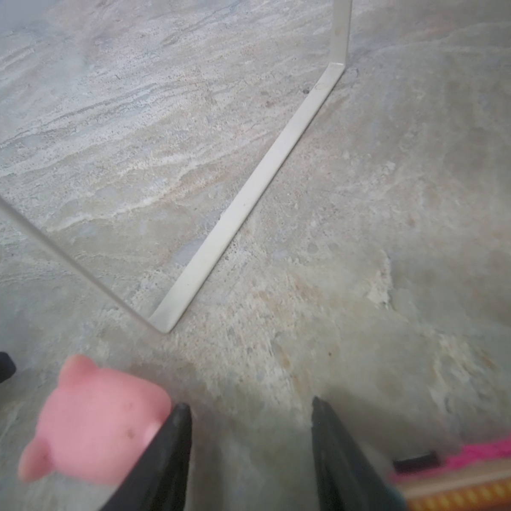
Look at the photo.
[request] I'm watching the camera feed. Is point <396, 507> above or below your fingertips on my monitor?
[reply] Below
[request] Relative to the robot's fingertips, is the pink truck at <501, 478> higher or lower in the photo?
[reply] Lower
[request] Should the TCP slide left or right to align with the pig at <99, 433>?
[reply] Left
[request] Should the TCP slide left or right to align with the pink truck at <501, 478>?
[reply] Right
